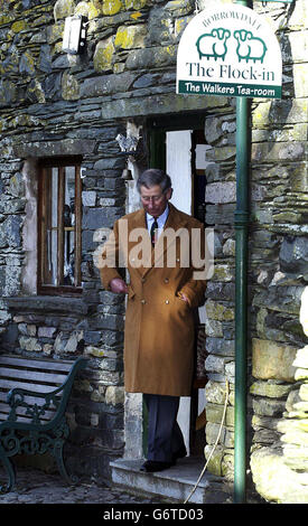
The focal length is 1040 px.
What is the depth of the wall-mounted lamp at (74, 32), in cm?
780.9
